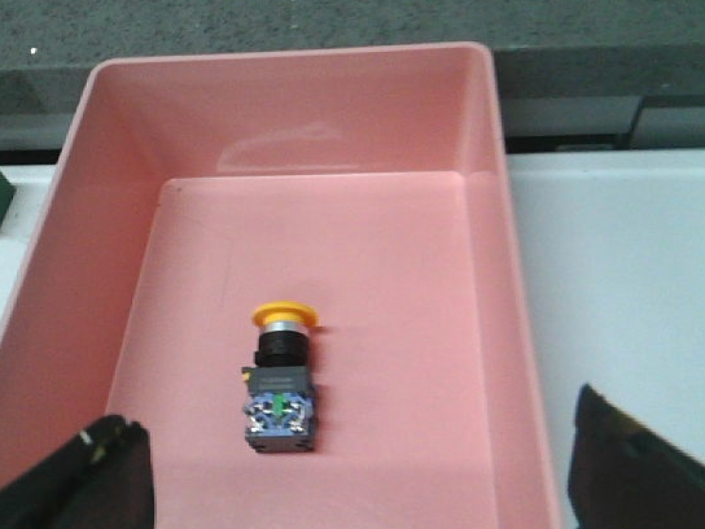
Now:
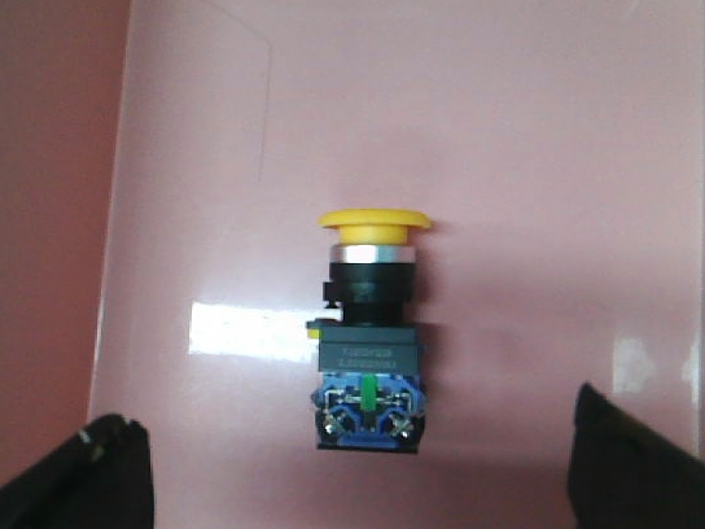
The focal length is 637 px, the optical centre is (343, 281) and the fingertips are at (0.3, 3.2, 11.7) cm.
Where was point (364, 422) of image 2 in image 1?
[274, 422]
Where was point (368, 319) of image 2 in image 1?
[279, 364]
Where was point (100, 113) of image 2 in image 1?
[130, 277]
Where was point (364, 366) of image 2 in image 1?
[275, 388]
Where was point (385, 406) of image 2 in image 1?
[287, 413]
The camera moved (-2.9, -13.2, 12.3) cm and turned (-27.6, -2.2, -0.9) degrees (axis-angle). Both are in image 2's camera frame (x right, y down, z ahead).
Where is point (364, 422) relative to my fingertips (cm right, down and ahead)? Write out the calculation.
Same point in image 1: (274, 422)
Lens distortion: small
Corrected for the turn = (274, 422) rotated by (27.6, 2.2, 0.9) degrees = (299, 108)
Shift in y = 108 - 422 = -314 px
Pixels from centre = 108 - 281 = -173 px
Depth = (focal length * move down - pixels from centre * move ahead) / shift = (637 * (-13.2) - (-173) * 12.3) / (-314) = (-8408.4 - (-2127.9)) / (-314) = -6280.5 / (-314) = 20.0 cm
Right of the camera = (x - centre x) * depth / focal length = (364 - 343) * 20.0 / 637 = 0.7 cm
Down from the camera = (y - centre y) * depth / focal length = (422 - 281) * 20.0 / 637 = 4.4 cm
From the fingertips = (right, down, depth) - fingertips = (0.7, 4.4, 20.0) - (0.3, 3.2, 11.7) = (0.4, 1.2, 8.3) cm
Between the fingers? no
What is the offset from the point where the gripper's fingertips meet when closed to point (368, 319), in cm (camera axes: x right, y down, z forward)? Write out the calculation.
Same point in image 1: (279, 364)
Lens distortion: small
Corrected for the turn = (279, 364) rotated by (27.6, 2.2, 0.9) degrees = (302, 46)
Shift in y = 46 - 319 = -273 px
Pixels from centre = 46 - 281 = -235 px
Depth = (focal length * move down - pixels from centre * move ahead) / shift = (637 * (-13.2) - (-235) * 12.3) / (-273) = (-8408.4 - (-2890.5)) / (-273) = -5517.9 / (-273) = 20.2 cm
Right of the camera = (x - centre x) * depth / focal length = (368 - 343) * 20.2 / 637 = 0.8 cm
Down from the camera = (y - centre y) * depth / focal length = (319 - 281) * 20.2 / 637 = 1.2 cm
From the fingertips = (right, down, depth) - fingertips = (0.8, 1.2, 20.2) - (0.3, 3.2, 11.7) = (0.5, -2.0, 8.5) cm
Between the fingers? no
